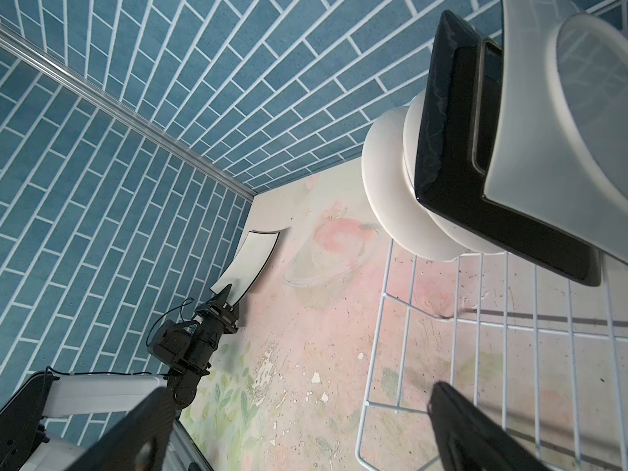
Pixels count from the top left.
- Which has the larger depth value, the spot at pixel <194, 45> or the spot at pixel <193, 103>?
- The spot at pixel <193, 103>
- Which is closer to the camera if you compare the spot at pixel <297, 456> and the spot at pixel <459, 153>?
- The spot at pixel <459, 153>
- Roughly how far is the spot at pixel <297, 456> from the spot at pixel <420, 289> in the actual scene? Answer in millimeters. A rough figure will do.
- Roughly 333 mm
- Could you estimate how far the spot at pixel <577, 329> is from the camera? Answer in millimeters. A rough figure will do.
- Roughly 287 mm
- Along the viewing direction, how far away is the spot at pixel <420, 289>? Answer in millimeters. A rough figure will do.
- Roughly 412 mm
